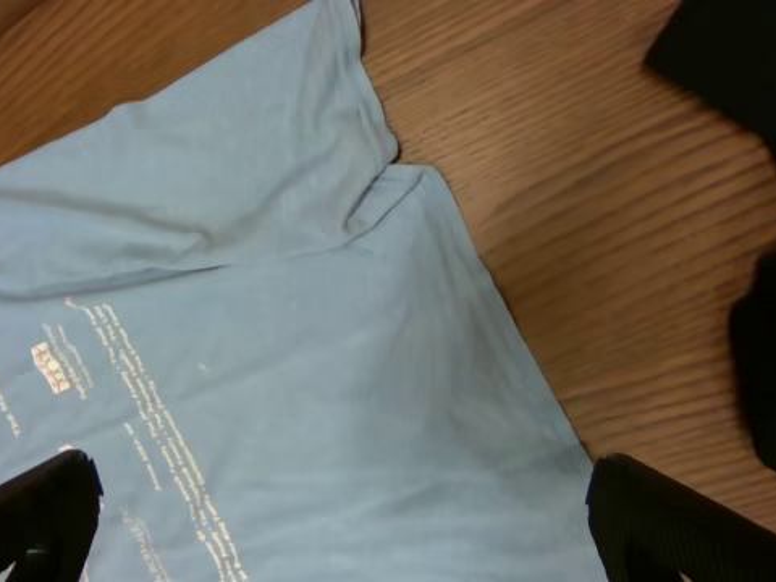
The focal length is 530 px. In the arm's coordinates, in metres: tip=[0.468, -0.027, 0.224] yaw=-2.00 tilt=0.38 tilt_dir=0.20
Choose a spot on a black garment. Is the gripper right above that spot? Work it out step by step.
Black garment: at (765, 55)
Where the gripper would land: (432, 300)
Gap right in the picture ≈ 0.156 m
Gap up in the picture ≈ 0.126 m
Picture right, in the arm's axes = (cos(yaw), sin(yaw)) = (cos(-2.00), sin(-2.00)) = (-0.416, -0.909)
Picture up, in the arm's axes = (-sin(yaw), cos(yaw)) = (0.909, -0.416)
Move = gap right * picture right + gap up * picture up = 0.156 * (-0.416, -0.909) + 0.126 * (0.909, -0.416) = (0.050, -0.194) m
Target = tip + move = (0.468, -0.027) + (0.050, -0.194) = (0.518, -0.221) m
Length of the move = sqrt(0.050^2 + (-0.194)^2) = 0.200 m
Lined up (within 0.02 m)? 0.200 >= 0.02, so no
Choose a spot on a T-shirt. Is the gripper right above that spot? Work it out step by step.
T-shirt: at (191, 301)
Where the gripper would land: (432, 300)
Gap right in the picture ≈ -0.163 m
Gap up in the picture ≈ -0.007 m
Picture right, in the arm's axes = (cos(yaw), sin(yaw)) = (cos(-2.00), sin(-2.00)) = (-0.416, -0.909)
Picture up, in the arm's axes = (-sin(yaw), cos(yaw)) = (0.909, -0.416)
Move = gap right * picture right + gap up * picture up = -0.163 * (-0.416, -0.909) + (-0.007) * (0.909, -0.416) = (0.061, 0.151) m
Target = tip + move = (0.468, -0.027) + (0.061, 0.151) = (0.529, 0.124) m
Length of the move = sqrt(0.061^2 + 0.151^2) = 0.163 m
Lined up (within 0.02 m)? 0.163 >= 0.02, so no
